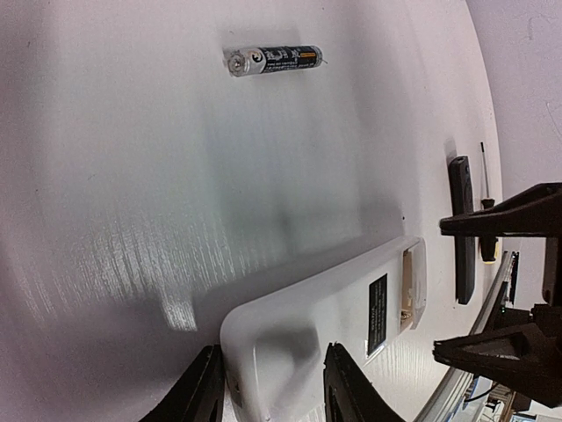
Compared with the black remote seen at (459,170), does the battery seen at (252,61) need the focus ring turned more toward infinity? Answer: no
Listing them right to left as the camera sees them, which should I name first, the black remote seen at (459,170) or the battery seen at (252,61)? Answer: the black remote
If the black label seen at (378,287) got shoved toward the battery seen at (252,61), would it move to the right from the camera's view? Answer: no
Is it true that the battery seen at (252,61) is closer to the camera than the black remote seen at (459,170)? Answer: yes
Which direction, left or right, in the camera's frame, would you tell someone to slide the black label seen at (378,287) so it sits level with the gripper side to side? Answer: left
